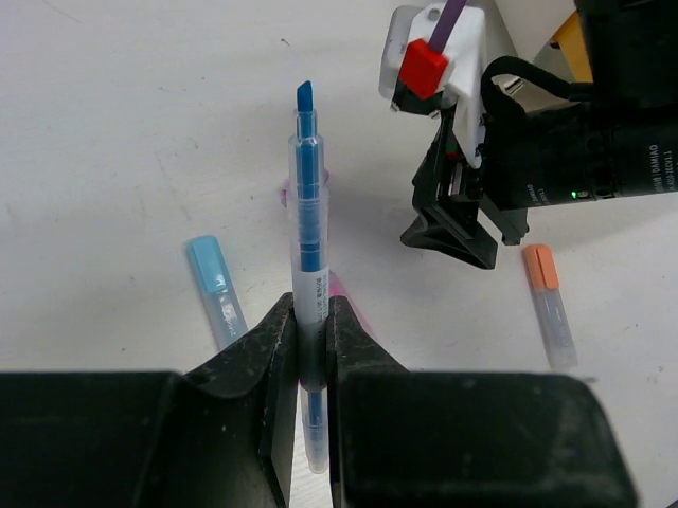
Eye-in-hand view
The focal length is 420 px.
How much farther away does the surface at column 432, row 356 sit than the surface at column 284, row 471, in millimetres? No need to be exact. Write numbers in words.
Two hundred seventy-seven millimetres.
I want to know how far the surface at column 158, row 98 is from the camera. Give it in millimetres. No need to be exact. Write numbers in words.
Three hundred forty-eight millimetres.
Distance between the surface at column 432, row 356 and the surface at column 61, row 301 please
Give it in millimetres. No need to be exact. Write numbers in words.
Two hundred ninety millimetres.
